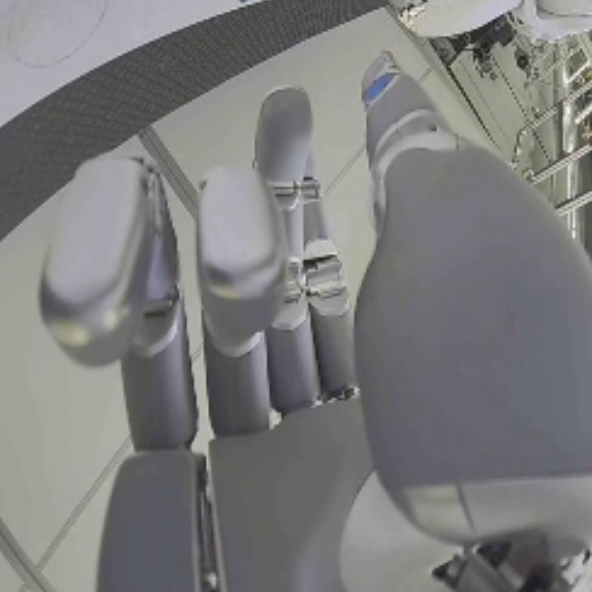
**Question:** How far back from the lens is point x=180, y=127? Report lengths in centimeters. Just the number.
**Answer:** 99.6

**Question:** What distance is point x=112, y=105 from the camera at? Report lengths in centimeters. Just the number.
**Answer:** 24.9

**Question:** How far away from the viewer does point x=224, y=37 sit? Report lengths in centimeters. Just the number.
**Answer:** 29.7

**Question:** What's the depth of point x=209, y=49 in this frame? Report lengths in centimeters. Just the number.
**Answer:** 29.7

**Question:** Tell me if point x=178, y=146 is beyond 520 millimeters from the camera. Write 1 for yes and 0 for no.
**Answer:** 1

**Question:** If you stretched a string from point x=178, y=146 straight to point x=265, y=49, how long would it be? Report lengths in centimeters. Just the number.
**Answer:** 70.5

